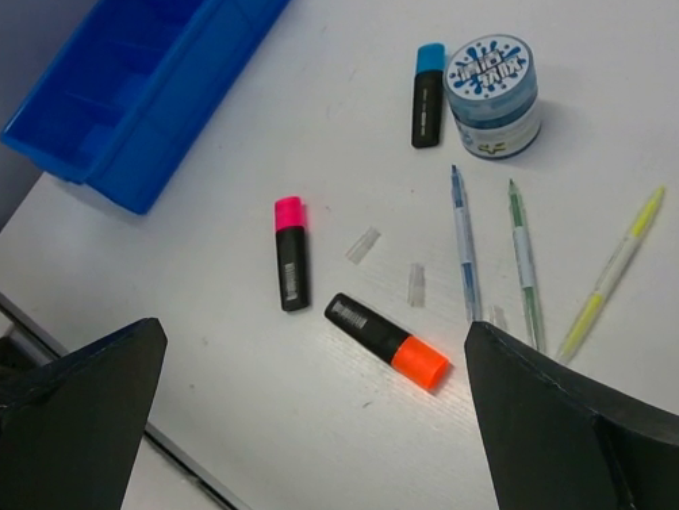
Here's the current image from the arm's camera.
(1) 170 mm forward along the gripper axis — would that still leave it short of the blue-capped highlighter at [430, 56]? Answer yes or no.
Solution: Yes.
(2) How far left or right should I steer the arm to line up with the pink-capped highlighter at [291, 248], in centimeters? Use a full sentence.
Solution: The lateral shift required before the jaws line up with the pink-capped highlighter at [291, 248] is 3.1 cm left.
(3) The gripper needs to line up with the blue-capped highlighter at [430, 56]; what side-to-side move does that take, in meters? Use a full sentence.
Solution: I need to move sideways to line up with the blue-capped highlighter at [430, 56], and the move is 0.092 m right.
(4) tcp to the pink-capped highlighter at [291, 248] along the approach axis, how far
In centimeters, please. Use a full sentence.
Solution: For the fingertips to be even with the pink-capped highlighter at [291, 248], the arm must advance 22.1 cm.
